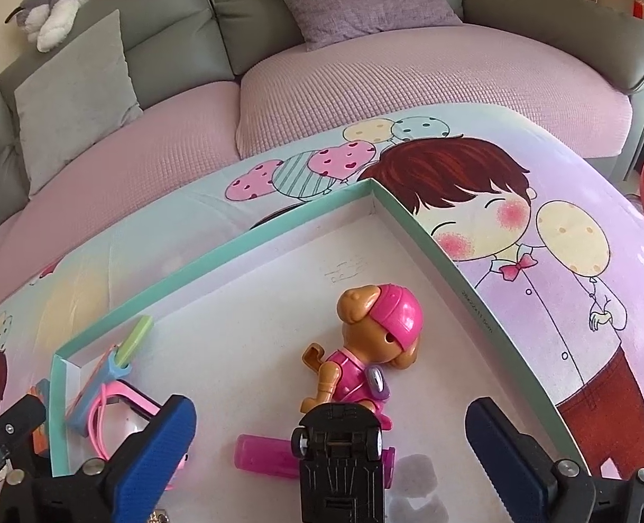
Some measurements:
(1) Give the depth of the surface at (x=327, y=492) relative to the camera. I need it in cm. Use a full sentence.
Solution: From the lens, the surface at (x=327, y=492) is about 10.0 cm away.
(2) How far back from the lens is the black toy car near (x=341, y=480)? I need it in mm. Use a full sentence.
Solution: Looking through the camera, the black toy car near (x=341, y=480) is about 101 mm away.
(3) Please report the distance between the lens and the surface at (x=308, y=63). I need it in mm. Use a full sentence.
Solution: Seen from the camera, the surface at (x=308, y=63) lies at a depth of 520 mm.
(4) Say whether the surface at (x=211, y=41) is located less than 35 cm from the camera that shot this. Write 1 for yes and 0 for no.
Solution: 0
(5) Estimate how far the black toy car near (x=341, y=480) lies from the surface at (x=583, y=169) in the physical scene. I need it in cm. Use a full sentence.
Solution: The surface at (x=583, y=169) and the black toy car near (x=341, y=480) are 30.6 cm apart.
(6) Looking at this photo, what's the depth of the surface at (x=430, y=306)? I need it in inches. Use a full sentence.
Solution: The estimated depth of the surface at (x=430, y=306) from the camera is 6.9 in.
